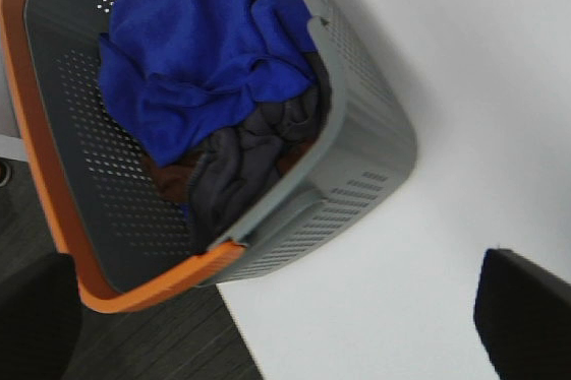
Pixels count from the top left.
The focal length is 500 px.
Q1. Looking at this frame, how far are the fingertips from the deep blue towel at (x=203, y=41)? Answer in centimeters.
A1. 41.8 centimeters

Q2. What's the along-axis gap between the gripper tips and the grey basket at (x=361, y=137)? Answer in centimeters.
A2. 20.2 centimeters

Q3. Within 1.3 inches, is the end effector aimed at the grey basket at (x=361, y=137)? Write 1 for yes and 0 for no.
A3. 0

